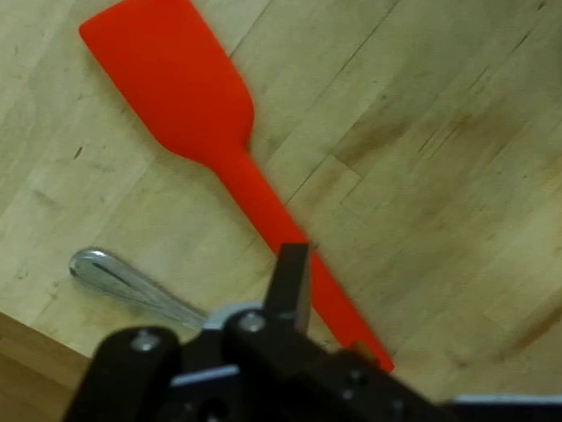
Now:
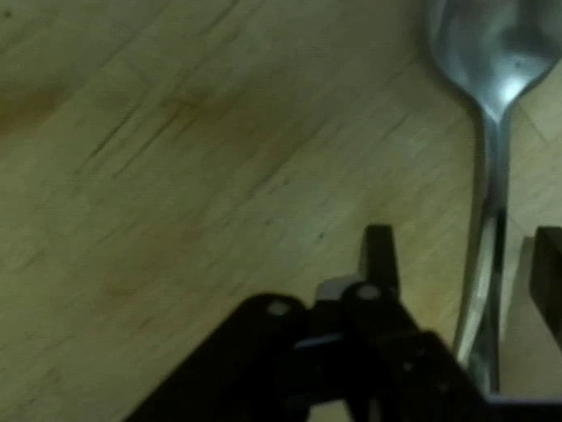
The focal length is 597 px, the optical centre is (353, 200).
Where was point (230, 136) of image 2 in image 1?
[479, 135]
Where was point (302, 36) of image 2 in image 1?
[513, 85]
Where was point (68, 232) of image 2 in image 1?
[407, 187]
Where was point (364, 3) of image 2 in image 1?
[542, 65]
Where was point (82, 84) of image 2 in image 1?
[414, 121]
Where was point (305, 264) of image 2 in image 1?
[517, 191]
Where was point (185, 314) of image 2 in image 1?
[459, 221]
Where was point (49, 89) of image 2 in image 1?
[400, 125]
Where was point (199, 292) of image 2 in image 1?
[466, 209]
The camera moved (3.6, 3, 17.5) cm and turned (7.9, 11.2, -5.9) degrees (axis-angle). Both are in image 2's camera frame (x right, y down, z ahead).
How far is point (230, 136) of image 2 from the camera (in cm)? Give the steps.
In image 1: (479, 135)
Lens distortion: small
Corrected for the turn = (479, 135) rotated by (-7.9, -11.2, 5.9) degrees = (362, 225)
Disparity in x = 362 − 230 = 132 px
Pixels from centre = 362 − 353 = 9 px
Depth = (focal length × move right − pixels from centre × move ahead) / disparity = (597 × 3.6 − 9 × 17.5) / 132 = (2149.2 − 157.5) / 132 = 1991.7 / 132 = 15.1 cm
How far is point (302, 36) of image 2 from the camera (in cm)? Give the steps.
In image 1: (513, 85)
Lens distortion: small
Corrected for the turn = (513, 85) rotated by (-7.9, -11.2, 5.9) degrees = (397, 181)
Disparity in y = 181 − 36 = 145 px
Pixels from centre = 181 − 200 = -19 px
Depth = (focal length × move down − pixels from centre × move ahead) / disparity = (597 × 3 − (-19) × 17.5) / 145 = (1791 − (-332.5)) / 145 = 2123.5 / 145 = 14.6 cm
